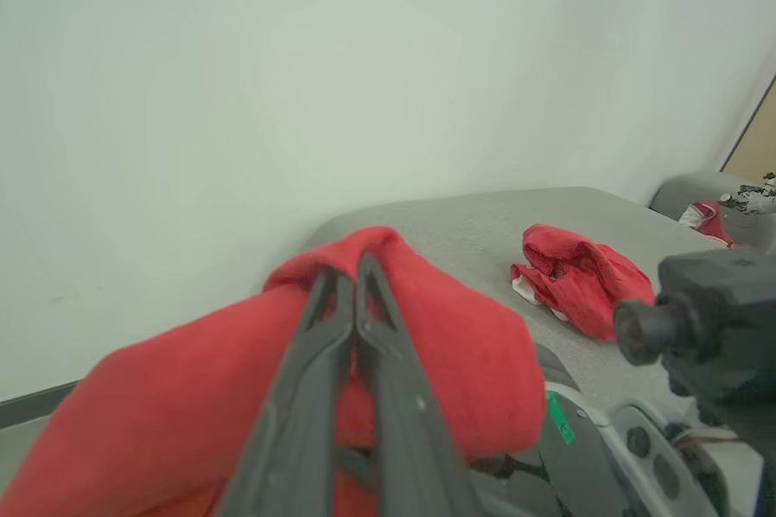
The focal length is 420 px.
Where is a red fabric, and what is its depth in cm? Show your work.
Position in the image: (582, 276)
Edges: (557, 310), (603, 245)
Span in pixels = √((603 - 557)² + (310 - 245)²) = 80 px
Actual span ≈ 9.4 cm
Depth = focal length · actual span / span in pixels = 420 · 9.4 / 80 = 49.4 cm
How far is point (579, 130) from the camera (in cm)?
120.8
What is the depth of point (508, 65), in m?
0.844
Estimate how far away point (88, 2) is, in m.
0.409
